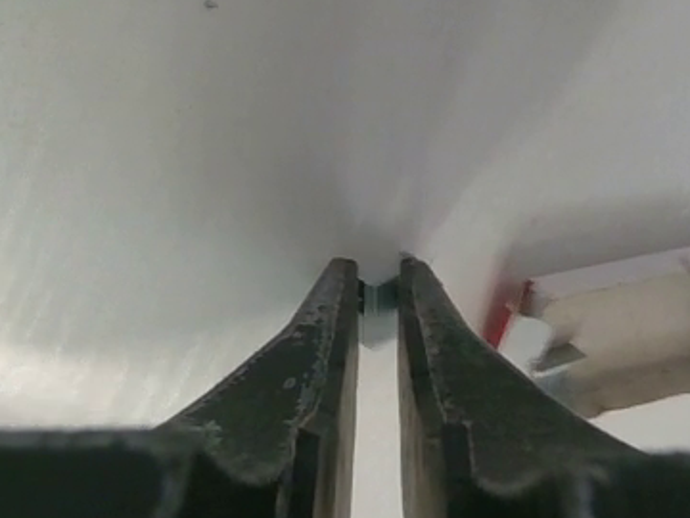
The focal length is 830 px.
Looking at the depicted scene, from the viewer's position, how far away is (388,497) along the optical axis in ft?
0.618

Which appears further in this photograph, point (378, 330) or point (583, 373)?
point (583, 373)

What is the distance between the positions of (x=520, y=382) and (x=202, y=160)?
6.4 cm

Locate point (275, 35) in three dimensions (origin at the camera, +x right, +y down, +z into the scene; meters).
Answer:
(-0.011, -0.034, 0.125)

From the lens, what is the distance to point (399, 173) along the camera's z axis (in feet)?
0.482

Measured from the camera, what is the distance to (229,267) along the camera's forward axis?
142mm

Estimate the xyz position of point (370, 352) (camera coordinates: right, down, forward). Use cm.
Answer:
(0.5, 1.8, 16.5)

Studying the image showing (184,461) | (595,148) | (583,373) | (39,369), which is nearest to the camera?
(184,461)

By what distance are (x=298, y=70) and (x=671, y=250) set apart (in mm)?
102

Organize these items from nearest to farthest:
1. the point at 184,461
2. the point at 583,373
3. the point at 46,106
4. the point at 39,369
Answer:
the point at 184,461 → the point at 46,106 → the point at 39,369 → the point at 583,373

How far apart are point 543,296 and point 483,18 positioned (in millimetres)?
58

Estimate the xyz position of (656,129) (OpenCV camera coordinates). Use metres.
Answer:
(0.065, -0.027, 0.167)

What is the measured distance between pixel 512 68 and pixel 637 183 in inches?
1.81

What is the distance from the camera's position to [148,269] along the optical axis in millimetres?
136

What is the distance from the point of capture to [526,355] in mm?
169

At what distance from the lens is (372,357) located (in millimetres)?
166

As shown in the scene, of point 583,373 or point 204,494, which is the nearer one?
point 204,494

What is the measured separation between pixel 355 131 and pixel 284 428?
2.82 inches

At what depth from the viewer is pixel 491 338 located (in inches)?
6.97

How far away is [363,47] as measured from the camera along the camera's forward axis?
0.432 ft

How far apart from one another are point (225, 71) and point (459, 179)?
50mm

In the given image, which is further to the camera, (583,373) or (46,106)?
(583,373)

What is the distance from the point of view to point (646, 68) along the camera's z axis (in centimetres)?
15.8
